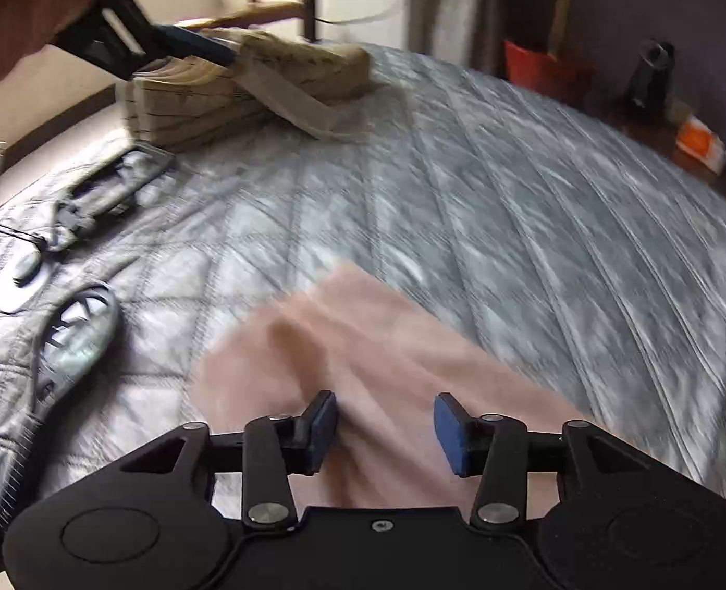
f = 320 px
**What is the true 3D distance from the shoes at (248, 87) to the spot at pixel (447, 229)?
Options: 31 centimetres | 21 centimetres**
21 centimetres

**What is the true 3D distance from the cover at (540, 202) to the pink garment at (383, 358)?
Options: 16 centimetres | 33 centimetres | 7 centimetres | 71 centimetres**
16 centimetres

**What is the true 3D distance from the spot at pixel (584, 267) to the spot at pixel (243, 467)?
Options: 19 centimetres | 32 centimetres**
19 centimetres

